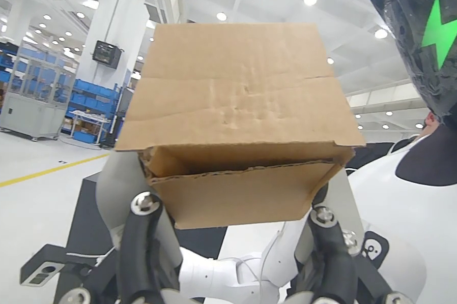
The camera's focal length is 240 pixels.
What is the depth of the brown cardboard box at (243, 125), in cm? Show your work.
True span ≈ 8.4 cm
Endpoints: (123, 126), (356, 125)
Span in the image = √((356 - 123)² + (126 - 125)²) = 233 px
Depth = focal length × true span / span in the image = 240 × 8.4 / 233 = 8.7 cm
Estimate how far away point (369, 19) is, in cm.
576.8
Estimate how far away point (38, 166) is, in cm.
356.9
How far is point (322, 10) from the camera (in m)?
6.096
